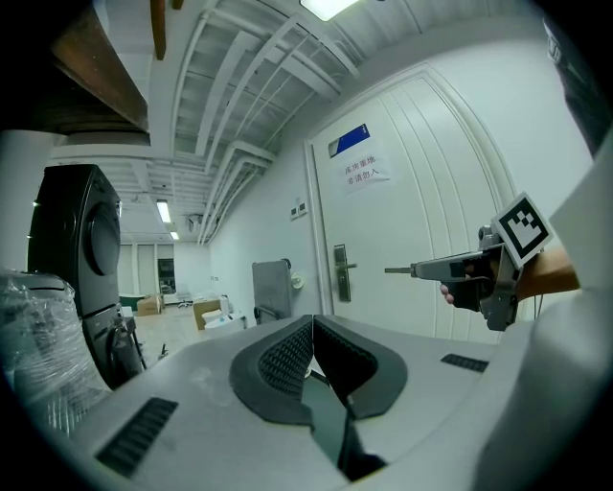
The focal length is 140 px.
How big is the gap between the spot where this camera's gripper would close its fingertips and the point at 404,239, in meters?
0.642

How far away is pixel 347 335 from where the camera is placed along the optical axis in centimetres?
7.5

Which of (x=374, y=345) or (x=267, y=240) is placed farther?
(x=267, y=240)

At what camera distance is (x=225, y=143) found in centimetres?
138.0

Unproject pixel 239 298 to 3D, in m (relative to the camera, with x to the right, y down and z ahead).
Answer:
(-1.209, 0.935, 2.276)

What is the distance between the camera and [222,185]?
1802 mm

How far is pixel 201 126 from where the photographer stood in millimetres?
861

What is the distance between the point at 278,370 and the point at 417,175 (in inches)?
31.11

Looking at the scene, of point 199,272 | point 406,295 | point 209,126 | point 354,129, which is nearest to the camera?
point 406,295

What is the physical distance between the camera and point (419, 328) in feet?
1.693

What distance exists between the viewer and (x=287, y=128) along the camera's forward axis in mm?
1305

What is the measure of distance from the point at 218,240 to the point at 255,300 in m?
2.803

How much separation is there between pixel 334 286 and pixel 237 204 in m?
2.277

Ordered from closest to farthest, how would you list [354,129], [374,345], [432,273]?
[374,345] → [432,273] → [354,129]

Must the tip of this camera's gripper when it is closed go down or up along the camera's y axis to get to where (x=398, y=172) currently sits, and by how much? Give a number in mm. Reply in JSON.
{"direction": "up", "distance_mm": 403}

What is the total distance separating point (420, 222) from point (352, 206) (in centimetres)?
35.4

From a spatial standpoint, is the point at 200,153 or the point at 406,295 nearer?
the point at 406,295

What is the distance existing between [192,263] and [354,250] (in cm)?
492.0

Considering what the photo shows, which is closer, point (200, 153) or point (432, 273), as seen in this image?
point (432, 273)

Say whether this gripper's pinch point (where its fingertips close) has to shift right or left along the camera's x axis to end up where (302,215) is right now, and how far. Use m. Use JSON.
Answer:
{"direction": "left", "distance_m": 0.068}

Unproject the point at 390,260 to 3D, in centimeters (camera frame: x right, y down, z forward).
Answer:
(38.1, 7.4, 63.3)

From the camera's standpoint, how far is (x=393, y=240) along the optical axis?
2.053ft

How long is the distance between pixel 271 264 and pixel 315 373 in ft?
3.204

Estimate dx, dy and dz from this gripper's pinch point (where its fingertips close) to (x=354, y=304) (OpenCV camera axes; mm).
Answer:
(243, 281, 647)

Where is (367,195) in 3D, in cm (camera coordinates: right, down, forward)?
(30.3, -26.2, 71.3)

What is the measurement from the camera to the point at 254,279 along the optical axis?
1.356 m

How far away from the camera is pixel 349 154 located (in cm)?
77.5
